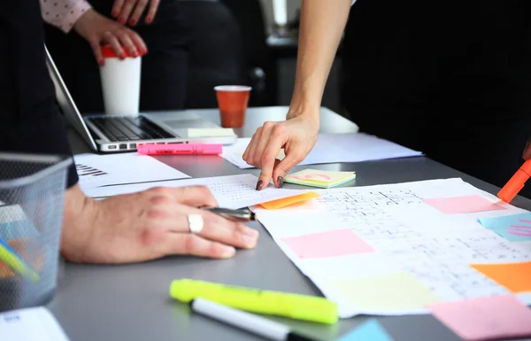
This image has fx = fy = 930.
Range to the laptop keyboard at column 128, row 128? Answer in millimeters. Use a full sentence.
From the lens, the laptop keyboard at column 128, row 128 is about 1349 millimeters away.
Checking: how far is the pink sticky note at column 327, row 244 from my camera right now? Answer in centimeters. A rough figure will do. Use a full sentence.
Seen from the camera, the pink sticky note at column 327, row 244 lies at a depth of 89 centimeters.
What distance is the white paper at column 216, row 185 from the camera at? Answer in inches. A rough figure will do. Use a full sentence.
In this image, the depth of the white paper at column 216, row 185 is roughly 42 inches.
